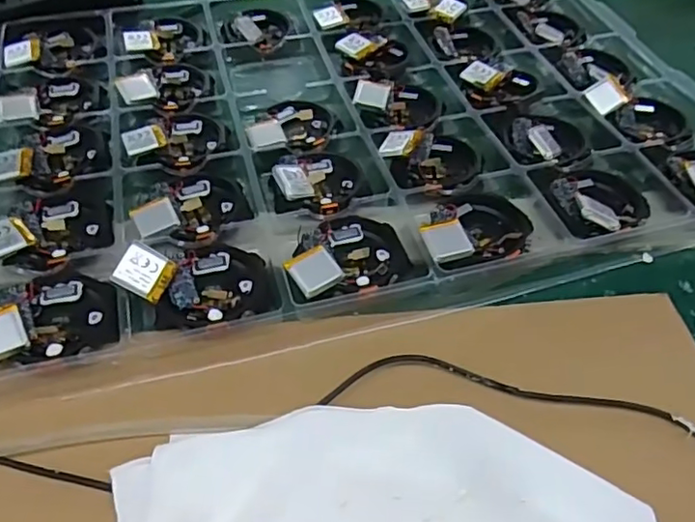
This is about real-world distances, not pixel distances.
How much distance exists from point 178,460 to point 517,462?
0.424 ft

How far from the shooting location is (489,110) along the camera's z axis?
0.369m

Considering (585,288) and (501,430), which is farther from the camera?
(585,288)

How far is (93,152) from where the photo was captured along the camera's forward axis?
0.342 m

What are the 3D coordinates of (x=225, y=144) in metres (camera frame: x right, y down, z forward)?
(-0.074, -0.070, 0.355)

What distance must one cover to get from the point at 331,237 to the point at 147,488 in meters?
0.145

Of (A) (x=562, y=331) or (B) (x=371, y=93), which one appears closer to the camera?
(A) (x=562, y=331)

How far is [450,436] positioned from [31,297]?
0.649 ft

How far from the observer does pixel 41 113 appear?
374mm

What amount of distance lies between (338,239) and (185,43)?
0.725 feet

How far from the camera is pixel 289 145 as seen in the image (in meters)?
0.345

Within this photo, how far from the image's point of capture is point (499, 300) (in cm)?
29.2

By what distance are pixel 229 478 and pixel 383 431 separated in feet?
0.203

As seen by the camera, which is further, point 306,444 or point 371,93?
point 371,93

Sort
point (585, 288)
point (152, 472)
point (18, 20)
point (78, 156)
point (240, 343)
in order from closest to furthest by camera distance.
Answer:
point (152, 472) < point (240, 343) < point (585, 288) < point (78, 156) < point (18, 20)

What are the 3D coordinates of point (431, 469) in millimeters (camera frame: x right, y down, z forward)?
(32, 80, 226)

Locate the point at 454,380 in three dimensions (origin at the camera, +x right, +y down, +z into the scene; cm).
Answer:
(4.6, 5.2, 25.5)

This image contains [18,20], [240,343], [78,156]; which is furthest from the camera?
[18,20]

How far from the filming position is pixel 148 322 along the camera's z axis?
0.273 metres

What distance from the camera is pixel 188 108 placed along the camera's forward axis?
1.241 feet

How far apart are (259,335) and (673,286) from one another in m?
0.208

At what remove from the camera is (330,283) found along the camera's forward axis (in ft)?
0.901

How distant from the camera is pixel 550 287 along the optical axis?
0.970 feet
